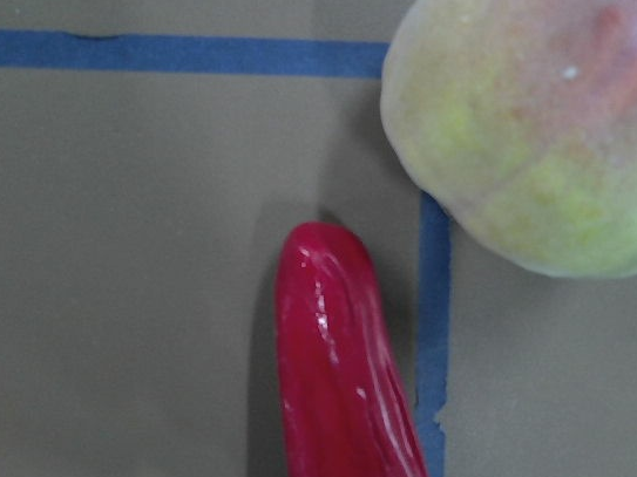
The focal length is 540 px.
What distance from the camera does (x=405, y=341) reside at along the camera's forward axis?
15.9cm

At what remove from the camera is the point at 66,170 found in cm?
15.0

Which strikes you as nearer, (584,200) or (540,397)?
(584,200)

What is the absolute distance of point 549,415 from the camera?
164 mm

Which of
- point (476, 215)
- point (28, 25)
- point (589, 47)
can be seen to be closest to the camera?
point (589, 47)

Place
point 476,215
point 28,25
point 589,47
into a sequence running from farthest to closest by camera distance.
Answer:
point 28,25, point 476,215, point 589,47

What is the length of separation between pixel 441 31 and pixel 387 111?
0.024 metres

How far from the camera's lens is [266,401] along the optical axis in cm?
15.7

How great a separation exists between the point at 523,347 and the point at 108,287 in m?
0.122

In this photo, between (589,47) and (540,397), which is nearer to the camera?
(589,47)

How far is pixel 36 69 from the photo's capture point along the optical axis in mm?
148

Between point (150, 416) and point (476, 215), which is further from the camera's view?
point (150, 416)

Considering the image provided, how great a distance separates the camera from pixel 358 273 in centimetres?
13.8

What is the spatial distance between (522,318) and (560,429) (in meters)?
0.037

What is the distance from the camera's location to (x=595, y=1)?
0.092m

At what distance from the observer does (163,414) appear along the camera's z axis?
15.5 cm

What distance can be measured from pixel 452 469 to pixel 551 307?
0.057 meters

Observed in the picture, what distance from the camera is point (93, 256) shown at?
152 mm

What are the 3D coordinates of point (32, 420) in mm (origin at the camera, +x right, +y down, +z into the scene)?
(-80, 51, 153)

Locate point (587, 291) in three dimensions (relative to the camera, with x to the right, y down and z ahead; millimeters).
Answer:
(81, 16, 163)

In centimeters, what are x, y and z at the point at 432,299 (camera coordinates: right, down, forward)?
(3.3, 1.8, 15.9)

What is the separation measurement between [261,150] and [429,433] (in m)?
0.097

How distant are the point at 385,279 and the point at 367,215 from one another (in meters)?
0.019
